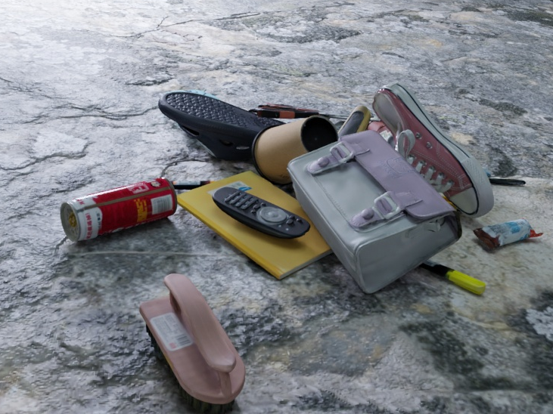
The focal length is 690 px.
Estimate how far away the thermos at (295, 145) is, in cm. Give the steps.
Opposite edges: (259, 174), (323, 117)
Physical size across the line of sight ≈ 12.3 cm
Size in pixels = √((323 - 259)² + (174 - 117)²) = 86 px
Distance from the camera = focal length · physical size / size in pixels = 690 · 12.3 / 86 = 98.7 cm
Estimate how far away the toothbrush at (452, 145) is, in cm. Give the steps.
Opposite edges: (380, 132), (493, 176)
Physical size across the line of sight ≈ 19.8 cm
Size in pixels = √((493 - 380)² + (176 - 132)²) = 121 px
Distance from the camera = focal length · physical size / size in pixels = 690 · 19.8 / 121 = 112.9 cm
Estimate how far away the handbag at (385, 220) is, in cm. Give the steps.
Opposite edges: (330, 143), (418, 265)
Physical size across the line of sight ≈ 18.9 cm
Size in pixels = √((418 - 330)² + (265 - 143)²) = 150 px
Distance from the camera = focal length · physical size / size in pixels = 690 · 18.9 / 150 = 86.9 cm
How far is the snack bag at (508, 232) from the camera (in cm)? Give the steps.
Opposite edges: (484, 246), (541, 232)
Physical size across the line of sight ≈ 8.3 cm
Size in pixels = √((541 - 484)² + (246 - 232)²) = 59 px
Distance from the camera = focal length · physical size / size in pixels = 690 · 8.3 / 59 = 97.1 cm
